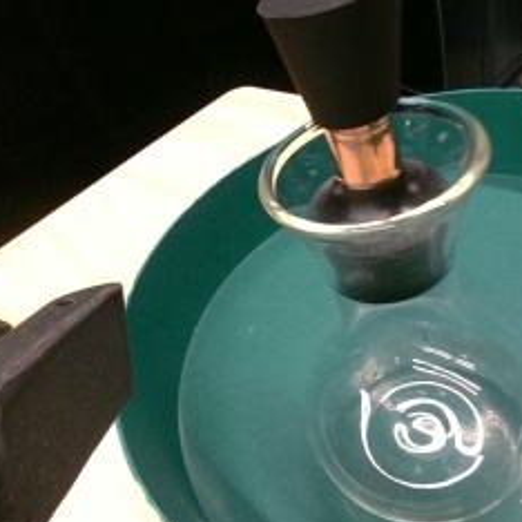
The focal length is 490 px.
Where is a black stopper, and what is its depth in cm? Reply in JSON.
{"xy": [335, 36], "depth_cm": 8.5}
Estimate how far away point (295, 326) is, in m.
0.276
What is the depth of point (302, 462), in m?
0.219
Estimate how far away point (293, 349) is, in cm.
26.5
